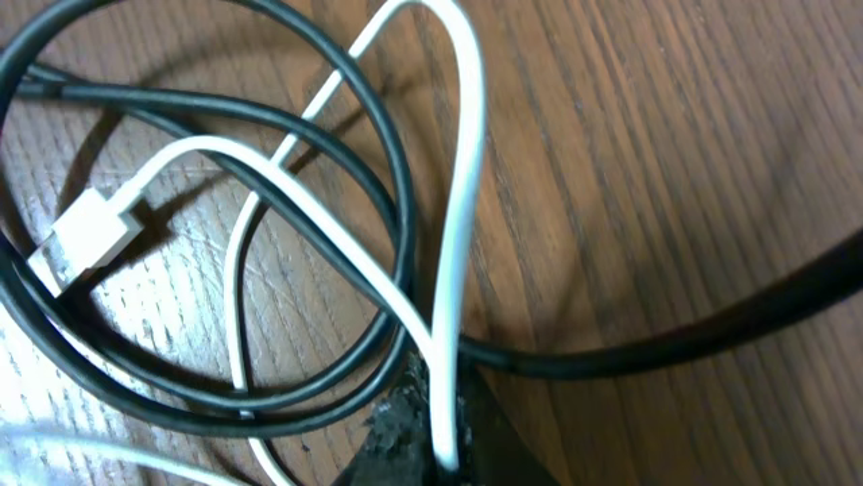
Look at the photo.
In the real world, how wide is the white plug?

15 mm

How long is it, the white plug?

25 mm

Depth to the white plug, please.

104 mm

